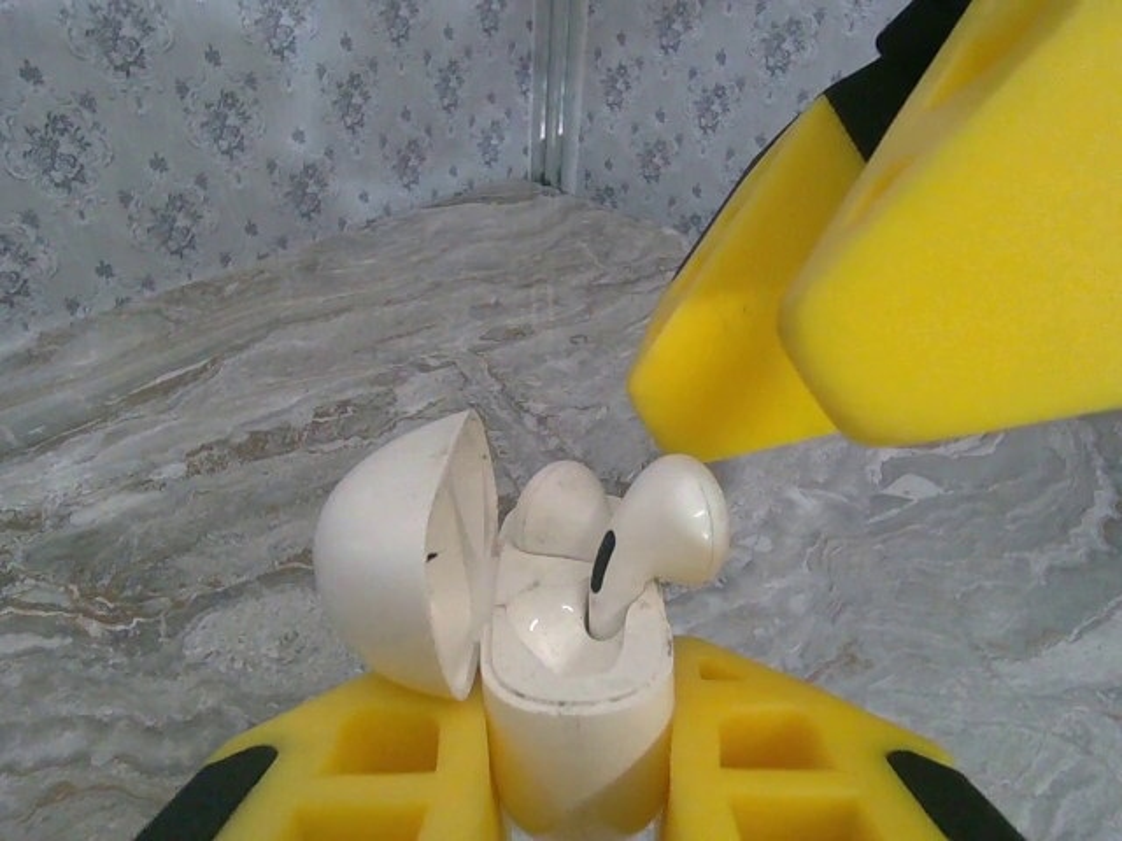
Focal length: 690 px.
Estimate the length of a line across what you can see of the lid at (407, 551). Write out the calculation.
Physical size ≈ 2.0 cm
Opposite edges: (314, 548), (492, 555)
Size in pixels = √((492 - 314)² + (555 - 548)²) = 178 px
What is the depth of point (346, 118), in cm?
59.8
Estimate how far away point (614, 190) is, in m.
0.800
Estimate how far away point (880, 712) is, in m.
0.274
